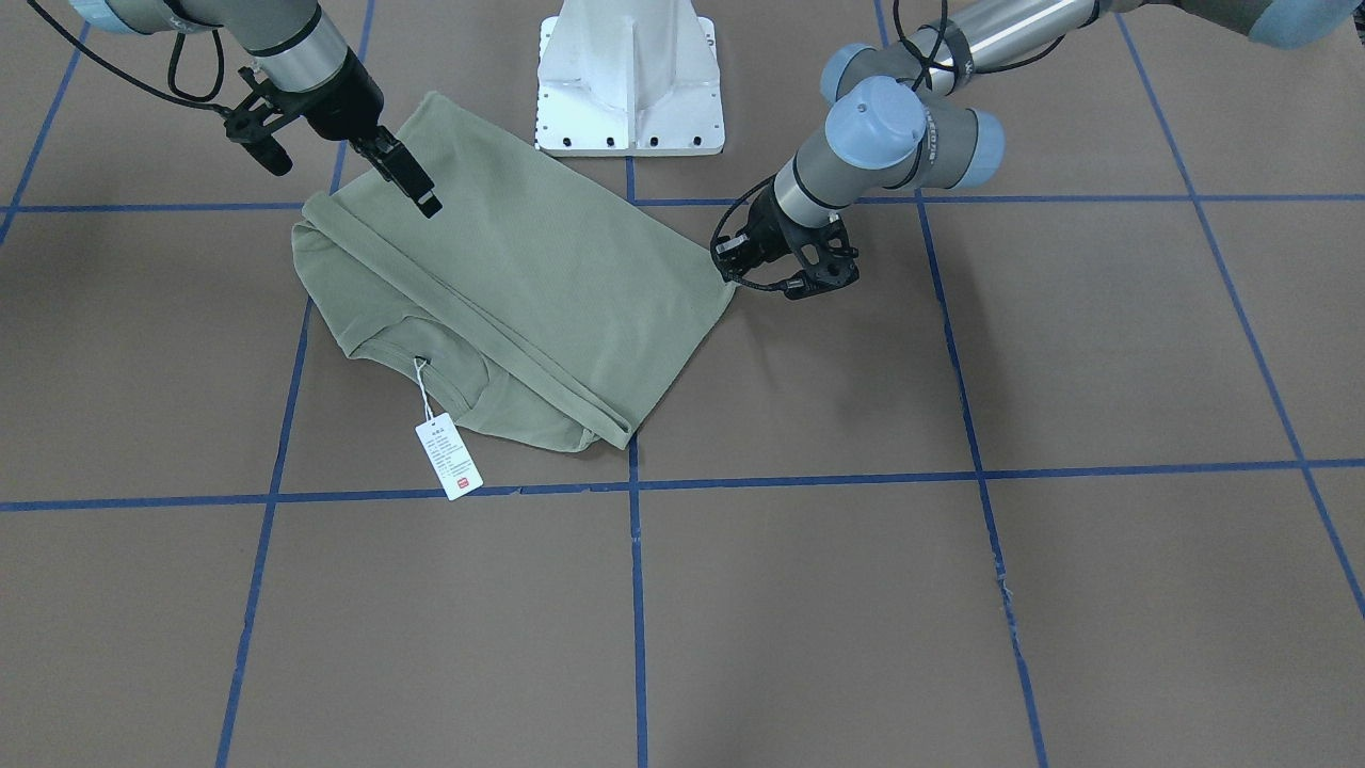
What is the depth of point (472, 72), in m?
1.082
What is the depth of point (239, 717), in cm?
72.1
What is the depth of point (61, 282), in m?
0.906
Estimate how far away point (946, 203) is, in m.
1.023
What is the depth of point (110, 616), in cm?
75.1
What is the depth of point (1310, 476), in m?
0.877
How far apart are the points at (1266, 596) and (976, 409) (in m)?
0.363
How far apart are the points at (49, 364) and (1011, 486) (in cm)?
113.0
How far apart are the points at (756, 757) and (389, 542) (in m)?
0.441
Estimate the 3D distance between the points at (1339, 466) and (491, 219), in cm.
108.7
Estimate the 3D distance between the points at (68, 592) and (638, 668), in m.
0.590
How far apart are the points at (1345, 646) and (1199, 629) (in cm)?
16.0
